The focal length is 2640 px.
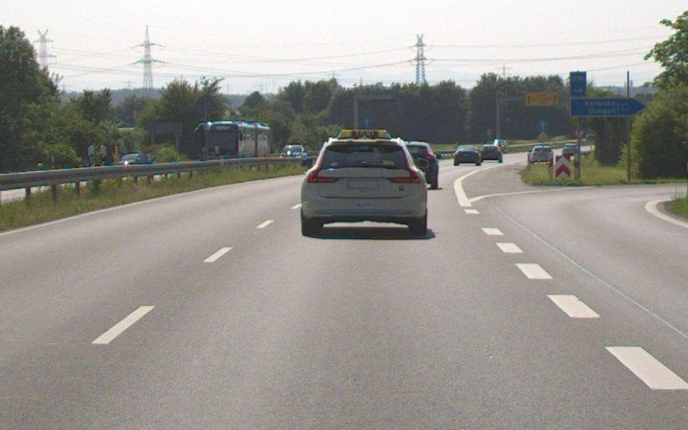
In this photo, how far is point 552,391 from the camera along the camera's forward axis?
1570 centimetres

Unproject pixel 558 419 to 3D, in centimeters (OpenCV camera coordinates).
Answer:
(114, 108, 1407)

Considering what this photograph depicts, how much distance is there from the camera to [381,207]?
37.2m

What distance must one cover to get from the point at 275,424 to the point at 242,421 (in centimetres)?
18

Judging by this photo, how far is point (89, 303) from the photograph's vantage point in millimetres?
23190

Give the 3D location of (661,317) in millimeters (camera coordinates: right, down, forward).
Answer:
(2614, 845, 21762)

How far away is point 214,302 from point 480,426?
985 cm

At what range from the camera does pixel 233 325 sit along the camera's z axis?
67.0 ft

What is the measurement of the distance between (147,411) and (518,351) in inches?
183

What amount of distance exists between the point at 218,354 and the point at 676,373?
10.4 feet

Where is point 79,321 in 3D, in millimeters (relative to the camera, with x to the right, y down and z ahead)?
(-2089, 836, 20944)

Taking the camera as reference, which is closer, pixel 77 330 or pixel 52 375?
pixel 52 375

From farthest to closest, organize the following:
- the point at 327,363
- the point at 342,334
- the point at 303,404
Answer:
the point at 342,334, the point at 327,363, the point at 303,404

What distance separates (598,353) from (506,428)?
473 centimetres

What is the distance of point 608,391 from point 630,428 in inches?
77.3

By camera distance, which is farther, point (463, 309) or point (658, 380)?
point (463, 309)

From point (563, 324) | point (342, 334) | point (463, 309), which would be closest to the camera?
point (342, 334)

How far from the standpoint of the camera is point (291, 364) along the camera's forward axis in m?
17.3

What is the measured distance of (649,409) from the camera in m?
14.6

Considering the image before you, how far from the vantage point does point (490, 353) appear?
1813cm

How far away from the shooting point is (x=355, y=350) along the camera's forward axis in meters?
18.5

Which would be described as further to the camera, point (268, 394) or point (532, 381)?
point (532, 381)

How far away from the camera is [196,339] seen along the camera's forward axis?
19.3 m
